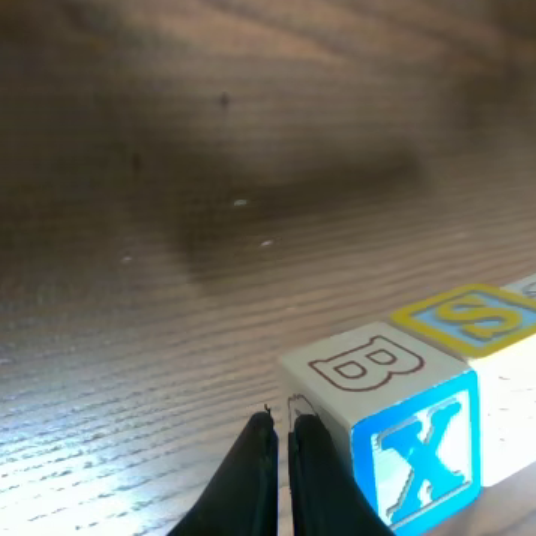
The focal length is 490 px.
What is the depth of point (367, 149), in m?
0.204
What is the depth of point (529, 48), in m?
0.262
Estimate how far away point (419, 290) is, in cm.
22.0
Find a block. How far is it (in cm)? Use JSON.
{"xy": [391, 392], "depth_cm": 8.8}
